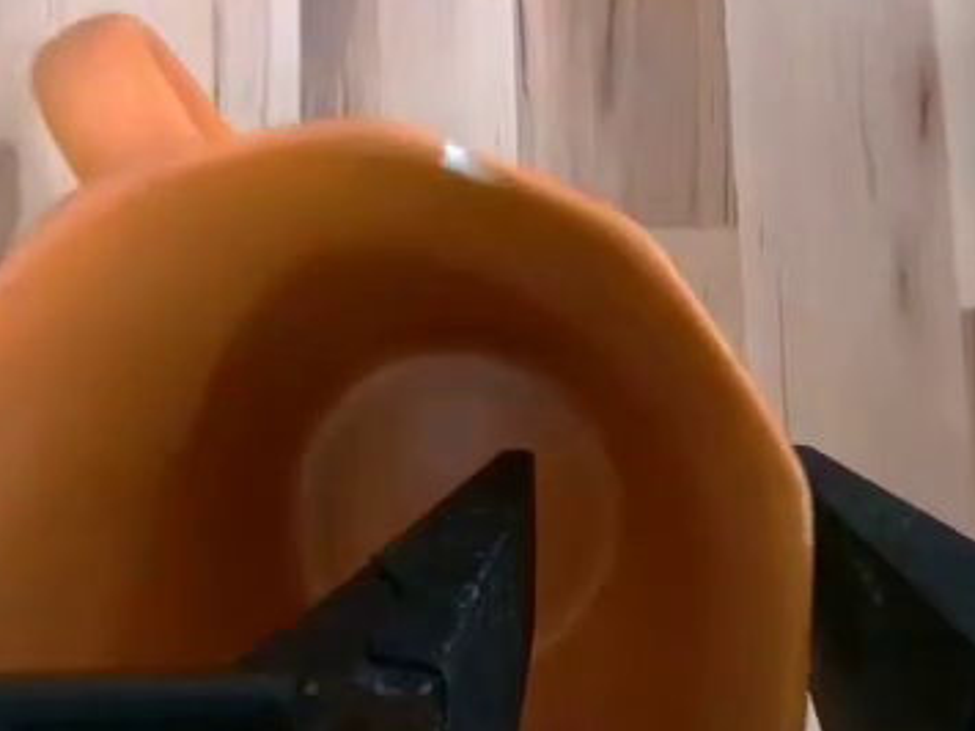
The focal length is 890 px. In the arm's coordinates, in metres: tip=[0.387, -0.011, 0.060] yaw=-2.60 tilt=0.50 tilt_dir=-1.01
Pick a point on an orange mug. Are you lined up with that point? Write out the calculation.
Orange mug: pixel (319, 309)
Spot straight below the gripper: (638, 476)
Error right in the picture: about -0.047 m
Error up in the picture: about 0.024 m
Picture right, in the arm's axes = (cos(yaw), sin(yaw)) = (cos(-2.60), sin(-2.60)) = (-0.857, -0.516)
Picture up, in the arm's axes = (-sin(yaw), cos(yaw)) = (0.516, -0.857)
Move = error right * picture right + error up * picture up = -0.047 * (-0.857, -0.516) + 0.024 * (0.516, -0.857) = (0.053, 0.004) m
Target = tip + move = (0.387, -0.011) + (0.053, 0.004) = (0.440, -0.007) m
Distance to move = sqrt(0.053^2 + 0.004^2) = 0.053 m
Lined up (within 0.02 m)? 0.053 >= 0.02, so no
